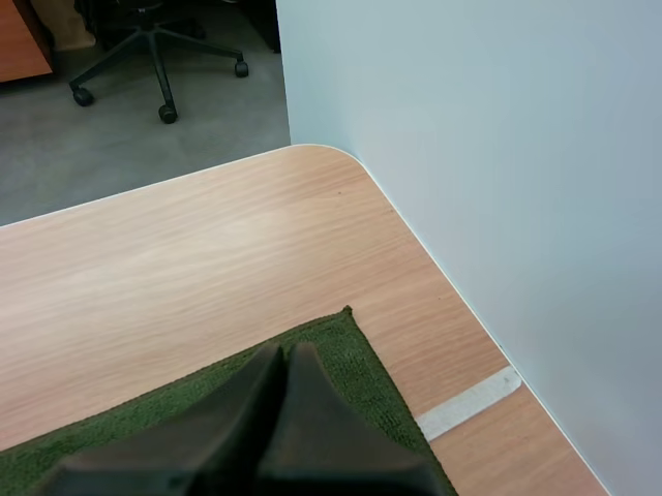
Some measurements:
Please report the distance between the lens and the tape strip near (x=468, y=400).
7.8 inches
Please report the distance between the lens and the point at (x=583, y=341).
6.3 inches
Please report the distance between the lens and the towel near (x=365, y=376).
8.0 inches
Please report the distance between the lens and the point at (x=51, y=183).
48.7 inches
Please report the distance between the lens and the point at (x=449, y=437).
7.4 inches
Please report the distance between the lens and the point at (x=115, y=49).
57.0 inches
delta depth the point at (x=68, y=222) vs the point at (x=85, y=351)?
2.0 inches
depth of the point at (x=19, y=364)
8.0 inches
